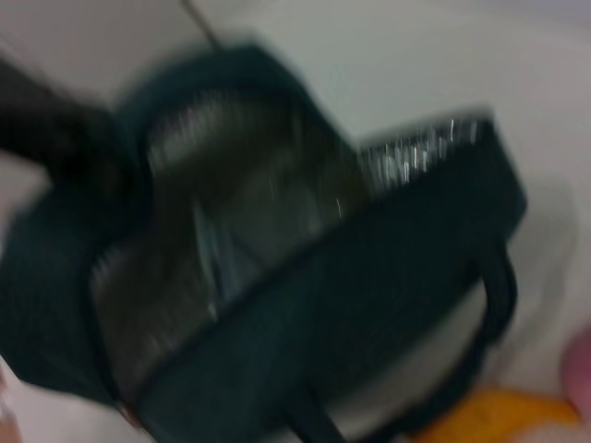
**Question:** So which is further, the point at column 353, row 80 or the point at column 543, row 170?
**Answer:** The point at column 353, row 80 is further.

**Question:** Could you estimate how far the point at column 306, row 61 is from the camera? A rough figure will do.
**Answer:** 70 centimeters.

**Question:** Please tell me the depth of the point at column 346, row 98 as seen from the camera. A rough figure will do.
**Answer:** I'd say 62 centimeters.

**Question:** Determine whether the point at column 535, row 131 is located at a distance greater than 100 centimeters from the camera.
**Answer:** nope

